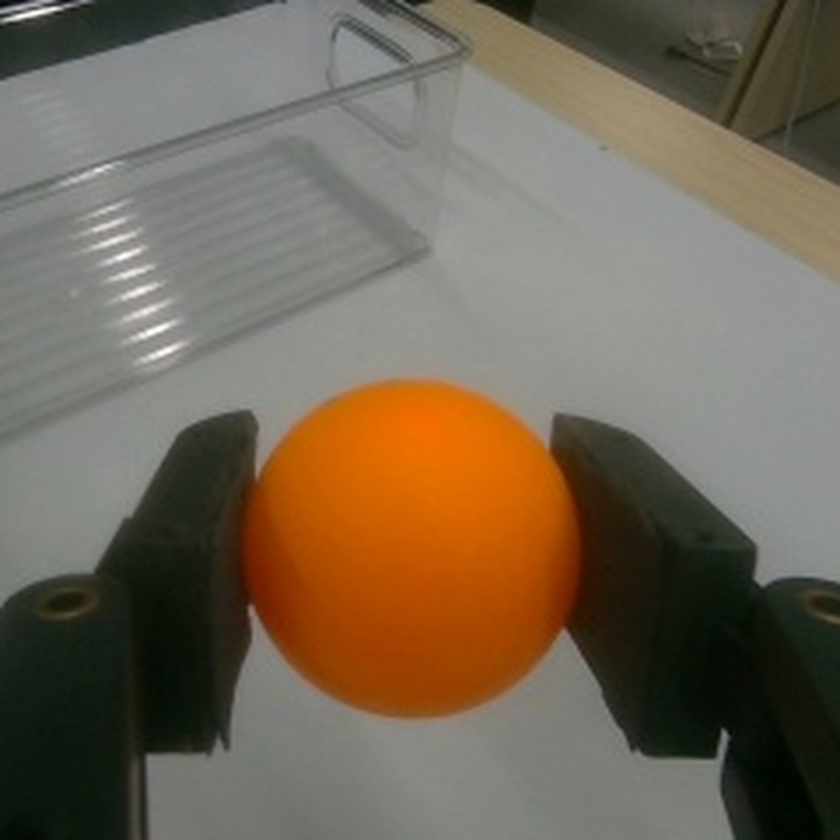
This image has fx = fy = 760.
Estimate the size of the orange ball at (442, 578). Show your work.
Real span ≈ 3.4 cm
Endpoints: (294, 430), (531, 668)
Span in pixels = √((531 - 294)² + (668 - 430)²) = 336 px
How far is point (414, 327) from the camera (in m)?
0.253
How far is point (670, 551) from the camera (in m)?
0.068
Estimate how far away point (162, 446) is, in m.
0.218
